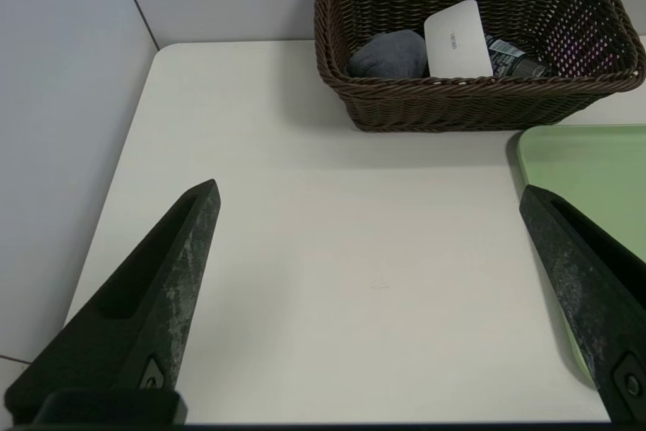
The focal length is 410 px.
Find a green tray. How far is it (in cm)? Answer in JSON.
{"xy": [634, 173], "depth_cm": 41.5}
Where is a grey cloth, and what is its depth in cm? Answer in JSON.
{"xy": [391, 59], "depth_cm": 42.2}
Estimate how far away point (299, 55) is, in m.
0.524
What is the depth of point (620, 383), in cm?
8.0
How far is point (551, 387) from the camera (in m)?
0.315
